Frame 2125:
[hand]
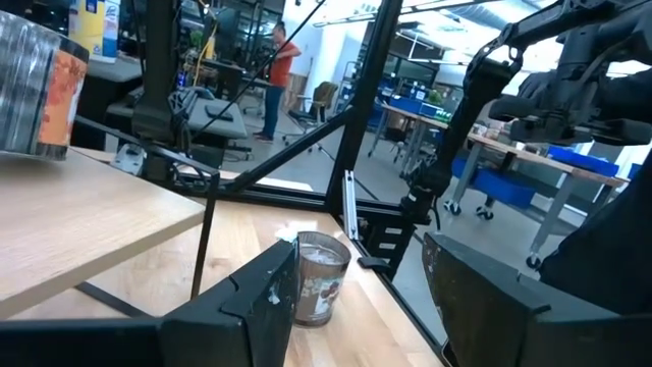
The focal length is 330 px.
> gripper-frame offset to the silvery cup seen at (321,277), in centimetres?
1.9 to the left / 16.4 down / 21.3 forward
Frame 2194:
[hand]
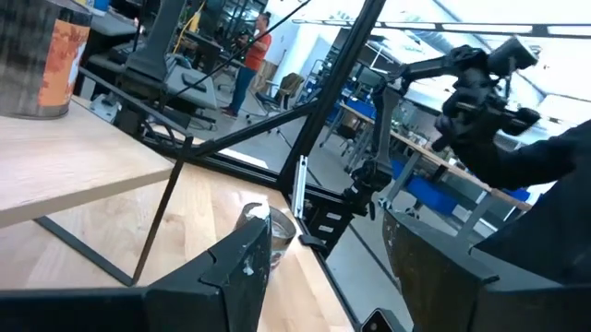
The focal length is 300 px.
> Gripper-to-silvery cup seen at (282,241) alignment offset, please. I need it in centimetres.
3.0 to the left / 15.5 down
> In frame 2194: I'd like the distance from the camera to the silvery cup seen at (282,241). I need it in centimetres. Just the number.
37.1
